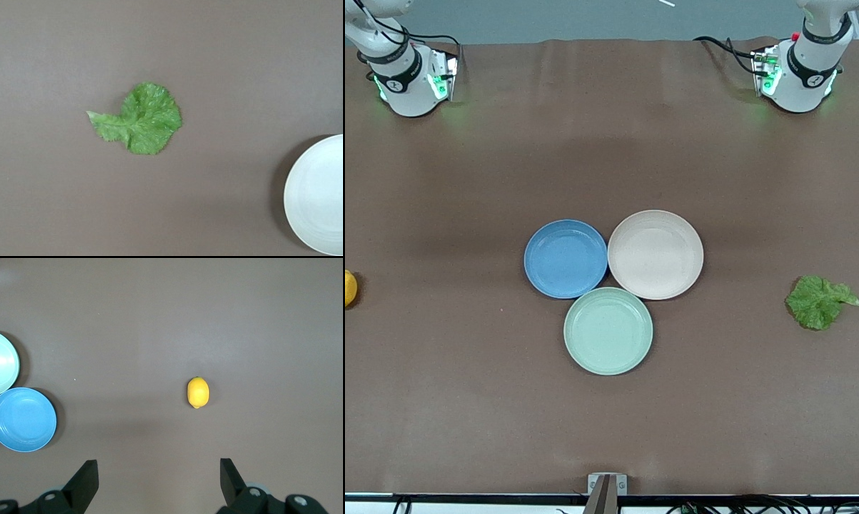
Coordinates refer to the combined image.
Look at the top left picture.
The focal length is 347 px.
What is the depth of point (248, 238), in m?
0.655
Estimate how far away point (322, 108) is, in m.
0.626
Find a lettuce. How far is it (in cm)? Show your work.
Pixel: (139, 121)
Edges: (106, 140), (176, 104)
Size in pixels = sqrt((176 - 106)^2 + (140 - 104)^2) = 79 px
Physical size ≈ 14.6 cm
Distance = focal length * physical size / size in pixels = 347 * 14.6 / 79 = 64.1 cm
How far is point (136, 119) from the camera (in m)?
0.632
